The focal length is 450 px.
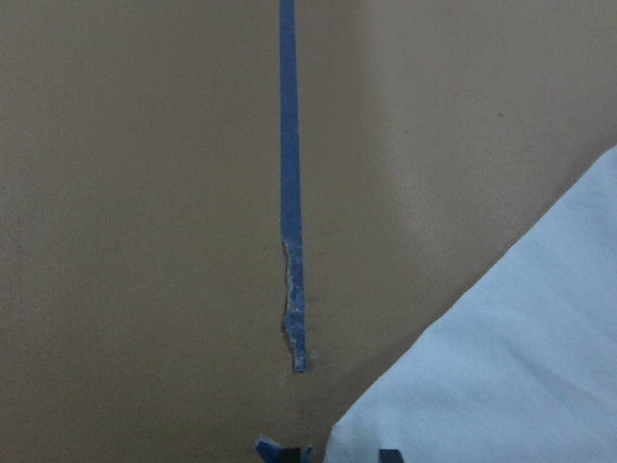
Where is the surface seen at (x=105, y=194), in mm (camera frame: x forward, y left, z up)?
(219, 99, 19)

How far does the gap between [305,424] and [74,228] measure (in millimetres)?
137

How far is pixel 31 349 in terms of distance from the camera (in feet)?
0.59

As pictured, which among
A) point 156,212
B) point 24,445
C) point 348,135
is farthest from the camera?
point 348,135

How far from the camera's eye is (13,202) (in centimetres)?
21.5

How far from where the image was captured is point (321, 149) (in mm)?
239

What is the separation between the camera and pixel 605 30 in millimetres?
303

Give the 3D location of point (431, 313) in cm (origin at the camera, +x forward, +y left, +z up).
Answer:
(19.5, -5.3, -3.5)

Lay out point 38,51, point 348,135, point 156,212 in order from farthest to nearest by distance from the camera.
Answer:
1. point 38,51
2. point 348,135
3. point 156,212

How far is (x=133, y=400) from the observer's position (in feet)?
0.56

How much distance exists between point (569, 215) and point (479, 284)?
64mm

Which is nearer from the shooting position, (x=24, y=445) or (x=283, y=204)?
(x=24, y=445)

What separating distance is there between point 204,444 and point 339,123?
17.1cm

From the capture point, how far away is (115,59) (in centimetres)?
26.7

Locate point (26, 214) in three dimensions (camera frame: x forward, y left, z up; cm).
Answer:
(21.2, 13.4, 0.9)

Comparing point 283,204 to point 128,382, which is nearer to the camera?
point 128,382

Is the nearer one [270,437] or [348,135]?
[270,437]

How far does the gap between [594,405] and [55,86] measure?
30.9 cm

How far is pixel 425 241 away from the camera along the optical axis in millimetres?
213

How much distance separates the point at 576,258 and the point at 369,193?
0.10 meters

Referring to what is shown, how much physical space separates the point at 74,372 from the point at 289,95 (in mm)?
177

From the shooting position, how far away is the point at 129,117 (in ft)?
0.80

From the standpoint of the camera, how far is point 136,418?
0.17 metres
